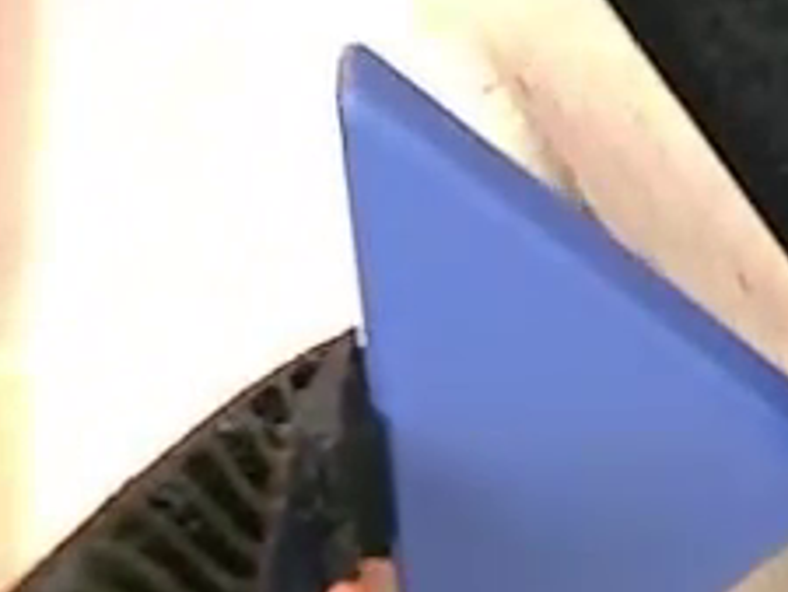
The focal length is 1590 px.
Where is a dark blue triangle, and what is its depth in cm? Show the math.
Position in the image: (600, 460)
Edge pixels: (386, 432), (785, 379)
Size in the image = sqrt((785 - 386)^2 + (432 - 379)^2) = 403 px
Actual size ≈ 3.2 cm
Distance from the camera = focal length * actual size / size in the image = 1590 * 3.2 / 403 = 12.6 cm
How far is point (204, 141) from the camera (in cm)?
13.2
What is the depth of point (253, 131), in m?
0.132
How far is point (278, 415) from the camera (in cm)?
12.1
